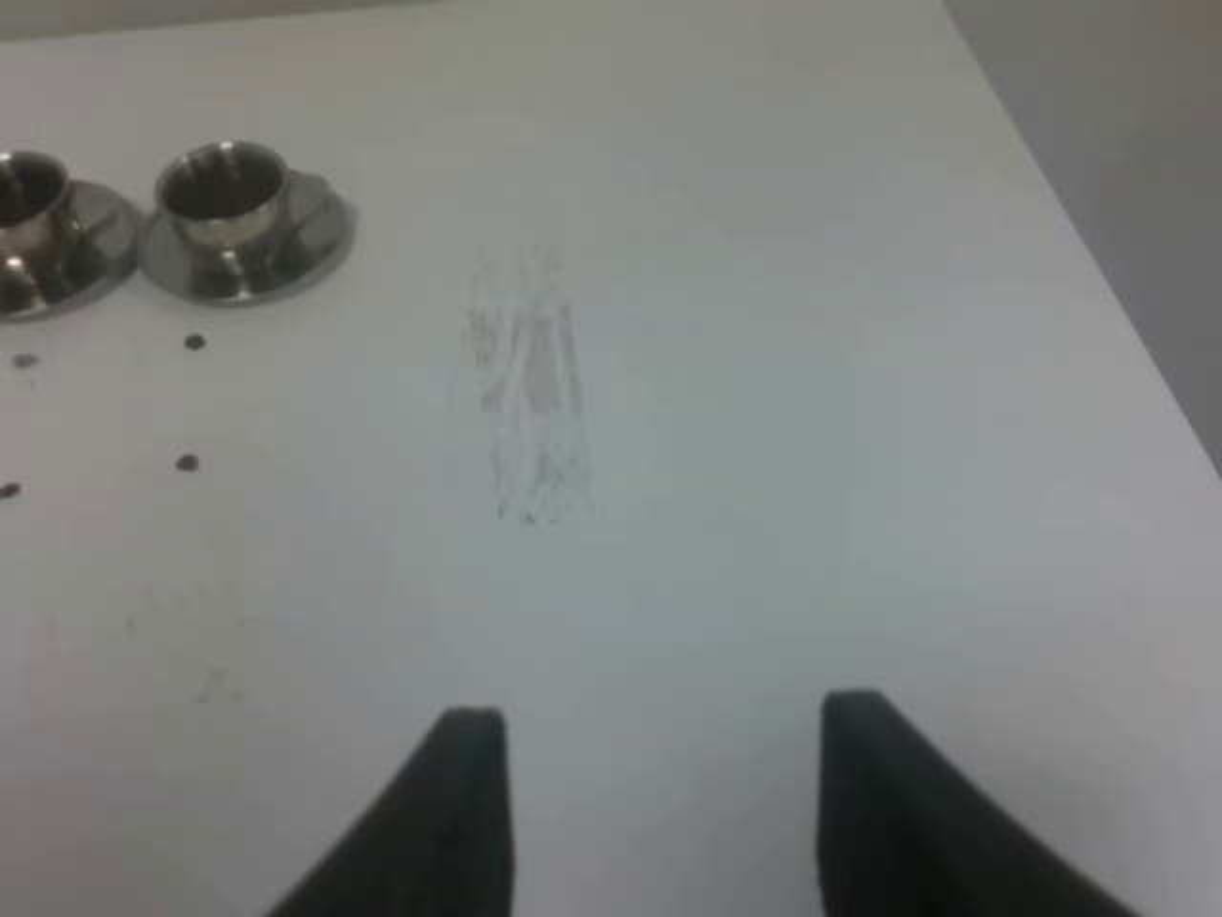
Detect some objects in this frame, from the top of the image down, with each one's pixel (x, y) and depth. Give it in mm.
metal cup: [226, 201], 535 mm
metal saucer: [316, 239], 531 mm
metal saucer: [102, 255], 528 mm

